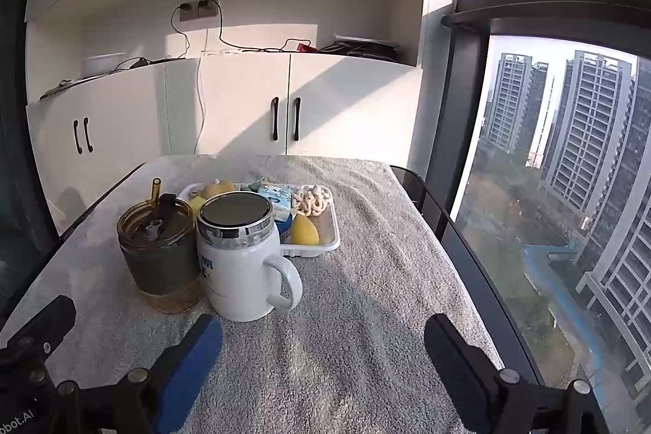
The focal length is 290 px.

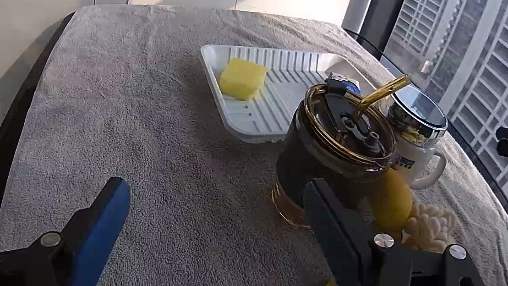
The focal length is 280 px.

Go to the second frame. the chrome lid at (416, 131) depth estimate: 20.0 centimetres.
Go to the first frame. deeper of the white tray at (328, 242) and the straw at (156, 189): The white tray.
